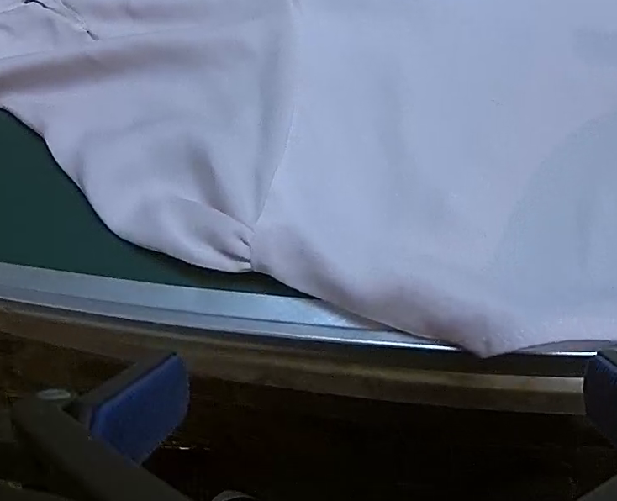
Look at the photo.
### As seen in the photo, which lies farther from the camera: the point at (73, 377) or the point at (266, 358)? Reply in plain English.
The point at (73, 377) is more distant.

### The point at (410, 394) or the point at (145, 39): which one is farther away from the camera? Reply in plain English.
The point at (145, 39) is further away.

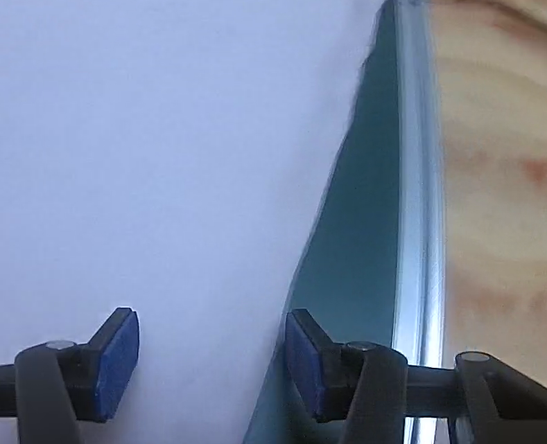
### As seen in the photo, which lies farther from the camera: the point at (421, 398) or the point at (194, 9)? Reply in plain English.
The point at (194, 9) is more distant.

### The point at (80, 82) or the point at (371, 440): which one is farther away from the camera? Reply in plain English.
The point at (80, 82) is further away.

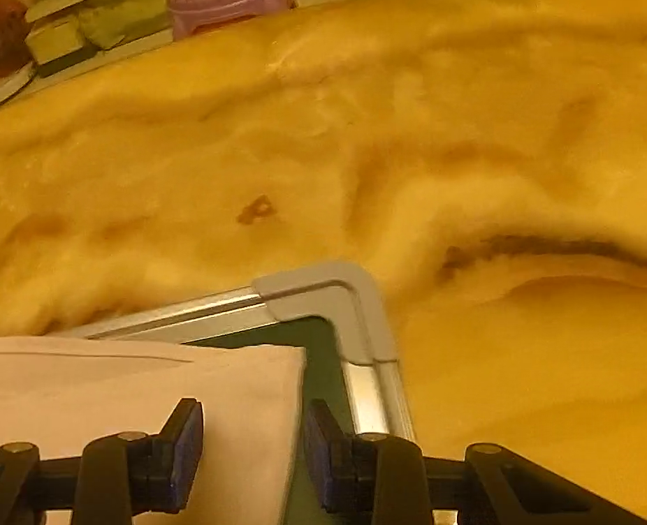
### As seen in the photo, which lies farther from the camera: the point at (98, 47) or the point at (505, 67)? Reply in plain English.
The point at (98, 47) is more distant.

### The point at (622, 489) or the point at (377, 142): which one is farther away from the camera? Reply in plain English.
The point at (377, 142) is further away.

